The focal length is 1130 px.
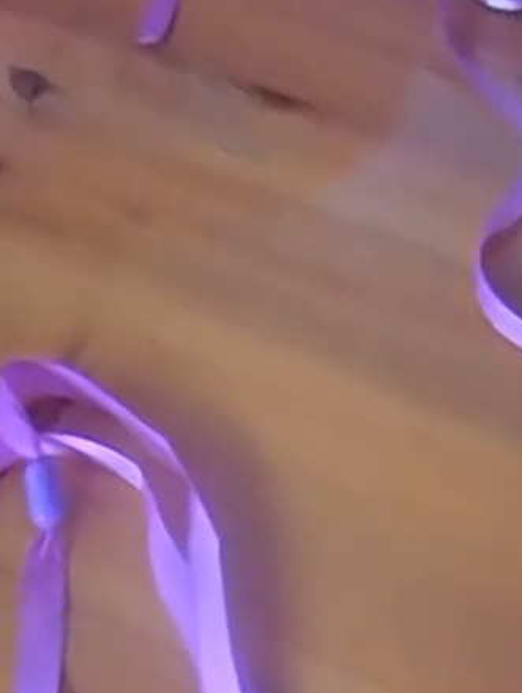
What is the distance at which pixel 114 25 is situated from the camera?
39.9cm

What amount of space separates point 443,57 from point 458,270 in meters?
0.102

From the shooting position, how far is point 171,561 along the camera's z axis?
0.260m

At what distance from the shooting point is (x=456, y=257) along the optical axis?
0.336 metres

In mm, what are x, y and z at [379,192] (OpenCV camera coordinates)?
(37, -47, 357)

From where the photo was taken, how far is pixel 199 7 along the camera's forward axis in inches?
16.05

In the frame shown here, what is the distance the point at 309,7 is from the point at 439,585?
0.759 ft

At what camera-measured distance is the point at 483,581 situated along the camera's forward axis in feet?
0.877

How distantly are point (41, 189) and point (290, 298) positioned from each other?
3.30 inches

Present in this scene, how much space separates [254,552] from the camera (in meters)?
0.267

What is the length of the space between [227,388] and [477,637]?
0.303 feet

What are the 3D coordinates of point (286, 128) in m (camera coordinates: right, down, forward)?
(0.008, -0.068, 0.371)

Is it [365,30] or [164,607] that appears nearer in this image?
[164,607]

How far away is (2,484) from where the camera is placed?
27.5 centimetres

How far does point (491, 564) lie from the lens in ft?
0.886

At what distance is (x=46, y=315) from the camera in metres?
0.313

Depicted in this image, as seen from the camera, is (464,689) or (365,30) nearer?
(464,689)

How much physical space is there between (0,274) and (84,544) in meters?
0.090

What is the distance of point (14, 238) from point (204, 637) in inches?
5.51

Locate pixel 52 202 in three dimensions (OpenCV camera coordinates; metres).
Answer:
(-0.061, -0.041, 0.345)
